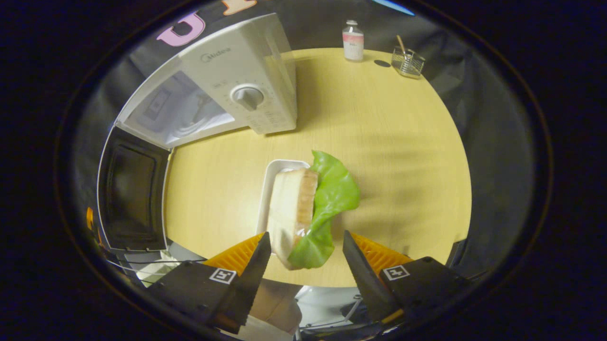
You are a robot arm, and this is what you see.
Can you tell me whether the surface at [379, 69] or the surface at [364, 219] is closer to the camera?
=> The surface at [364, 219]
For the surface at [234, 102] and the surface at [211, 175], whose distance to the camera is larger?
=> The surface at [211, 175]
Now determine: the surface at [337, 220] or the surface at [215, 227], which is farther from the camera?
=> The surface at [215, 227]
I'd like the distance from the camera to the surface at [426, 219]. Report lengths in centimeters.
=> 19.9 cm
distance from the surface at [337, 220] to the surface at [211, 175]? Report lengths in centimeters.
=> 29.3 cm
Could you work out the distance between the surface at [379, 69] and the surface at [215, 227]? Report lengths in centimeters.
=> 62.4 cm
